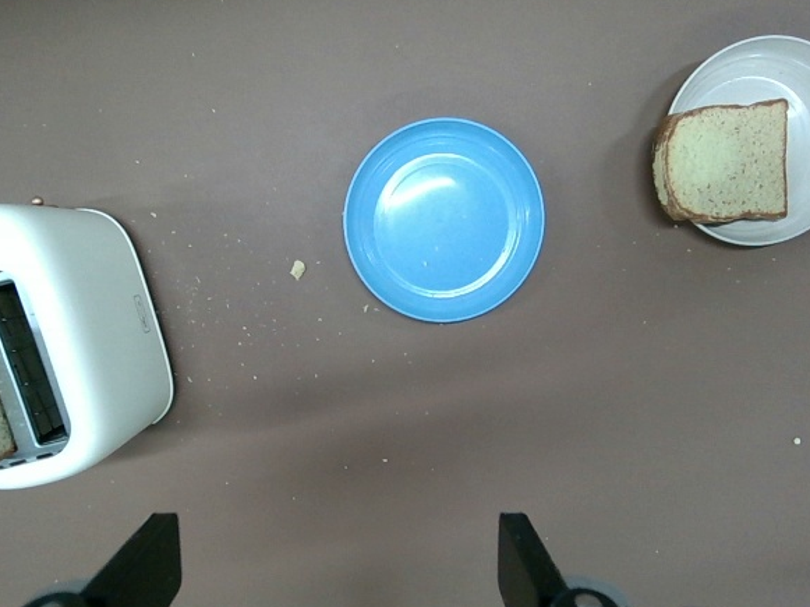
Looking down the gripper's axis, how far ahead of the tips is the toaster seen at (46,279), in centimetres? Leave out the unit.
24.6

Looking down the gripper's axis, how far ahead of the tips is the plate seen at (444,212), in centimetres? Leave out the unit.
39.3

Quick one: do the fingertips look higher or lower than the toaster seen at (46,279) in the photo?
Lower.

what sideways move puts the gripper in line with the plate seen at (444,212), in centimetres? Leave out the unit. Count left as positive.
-7.9

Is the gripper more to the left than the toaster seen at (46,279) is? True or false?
False.

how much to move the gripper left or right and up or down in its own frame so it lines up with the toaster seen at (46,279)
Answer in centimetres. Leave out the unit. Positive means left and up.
(23.7, 7.1)

